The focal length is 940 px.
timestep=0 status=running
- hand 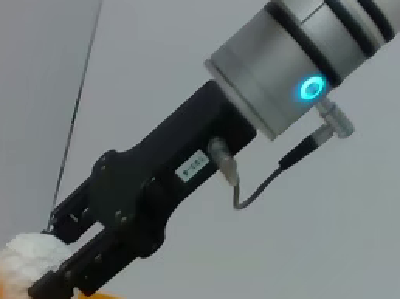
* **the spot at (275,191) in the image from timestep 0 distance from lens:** 89.4 centimetres
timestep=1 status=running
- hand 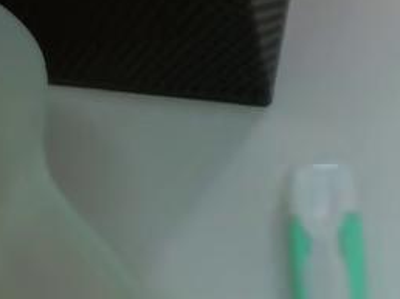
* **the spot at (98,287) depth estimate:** 16.6 centimetres
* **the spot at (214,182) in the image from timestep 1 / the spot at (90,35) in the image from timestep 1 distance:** 4.6 centimetres
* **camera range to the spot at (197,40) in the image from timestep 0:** 91.9 centimetres
